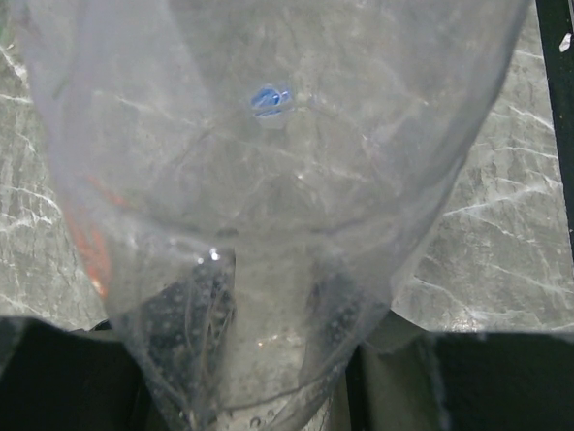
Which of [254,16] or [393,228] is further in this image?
[254,16]

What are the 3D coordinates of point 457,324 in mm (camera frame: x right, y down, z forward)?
(112, 72, 247)

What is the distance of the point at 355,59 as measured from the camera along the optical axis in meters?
0.302

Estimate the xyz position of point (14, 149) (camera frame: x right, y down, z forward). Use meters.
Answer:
(-0.239, -0.058, 0.332)

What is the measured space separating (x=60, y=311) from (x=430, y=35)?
36.1 centimetres

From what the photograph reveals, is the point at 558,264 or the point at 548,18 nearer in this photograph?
the point at 558,264

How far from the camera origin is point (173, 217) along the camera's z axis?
292 mm

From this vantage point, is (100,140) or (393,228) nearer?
(393,228)

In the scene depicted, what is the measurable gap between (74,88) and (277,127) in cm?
19.2

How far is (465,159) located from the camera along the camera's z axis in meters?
0.267

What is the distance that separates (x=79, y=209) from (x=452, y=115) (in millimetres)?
302

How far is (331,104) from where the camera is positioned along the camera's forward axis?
29.9 cm

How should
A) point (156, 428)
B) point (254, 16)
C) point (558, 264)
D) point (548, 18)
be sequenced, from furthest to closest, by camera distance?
point (254, 16), point (548, 18), point (558, 264), point (156, 428)

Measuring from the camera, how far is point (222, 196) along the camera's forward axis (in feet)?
0.955

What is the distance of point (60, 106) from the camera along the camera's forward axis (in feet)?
1.116

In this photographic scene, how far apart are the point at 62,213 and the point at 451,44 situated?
1.108 feet

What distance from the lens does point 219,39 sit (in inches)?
12.79

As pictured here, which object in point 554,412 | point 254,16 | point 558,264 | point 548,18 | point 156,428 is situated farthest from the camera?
point 254,16

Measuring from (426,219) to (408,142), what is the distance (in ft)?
0.195

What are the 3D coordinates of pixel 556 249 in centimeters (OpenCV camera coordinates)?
(17.7, 2.3, 24.4)

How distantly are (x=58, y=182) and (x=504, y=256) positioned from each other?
34.8cm

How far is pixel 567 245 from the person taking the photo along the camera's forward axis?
0.244 metres

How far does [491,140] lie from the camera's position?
0.863 ft
